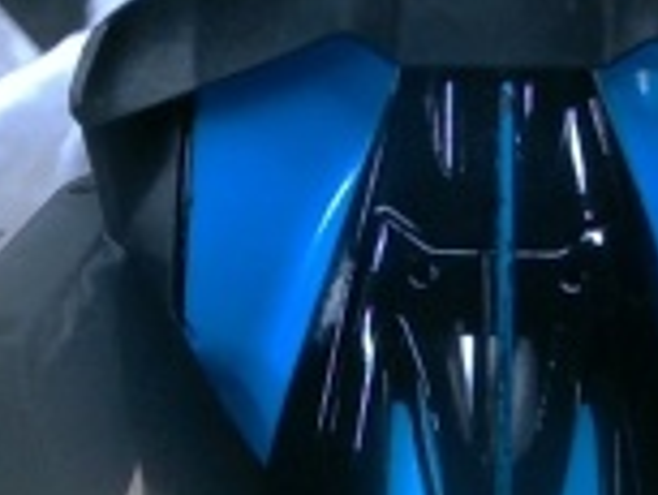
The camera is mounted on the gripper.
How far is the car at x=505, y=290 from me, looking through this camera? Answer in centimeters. I'd say 7.5 cm.
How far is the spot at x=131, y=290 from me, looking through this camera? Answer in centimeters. I'd say 7.5 cm.
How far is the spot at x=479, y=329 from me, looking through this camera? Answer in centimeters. I'd say 7.5 cm.
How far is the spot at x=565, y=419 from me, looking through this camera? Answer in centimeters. I'd say 7.6 cm.
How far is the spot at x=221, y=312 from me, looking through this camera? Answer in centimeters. I'd say 7.3 cm.
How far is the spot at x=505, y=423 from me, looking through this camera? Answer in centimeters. I'd say 7.6 cm.
